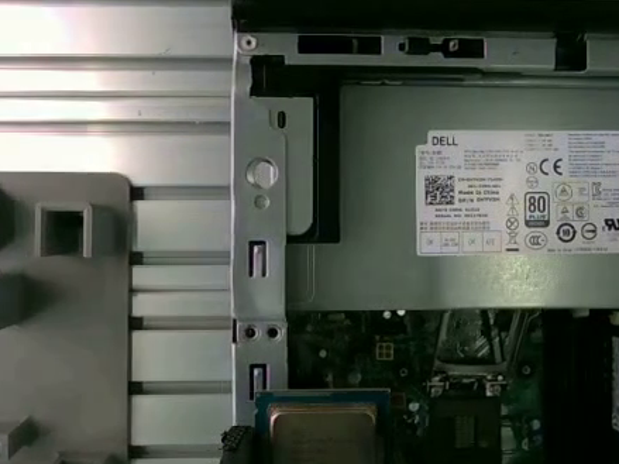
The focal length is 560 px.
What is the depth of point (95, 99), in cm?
34.1
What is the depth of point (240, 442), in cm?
14.3
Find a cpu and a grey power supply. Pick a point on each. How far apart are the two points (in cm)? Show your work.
Cpu: pixel (323, 460), depth ~ 15.1 cm
Grey power supply: pixel (474, 193), depth ~ 19.0 cm
Gap across the image ~ 9.2 cm
Depth gap = 19.0 - 15.1 = 3.9 cm
Straight-line distance = sqrt(gap across the image**2 + depth gap**2) = sqrt(9.2**2 + 3.9**2) = 10.0 cm
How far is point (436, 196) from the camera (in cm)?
18.9
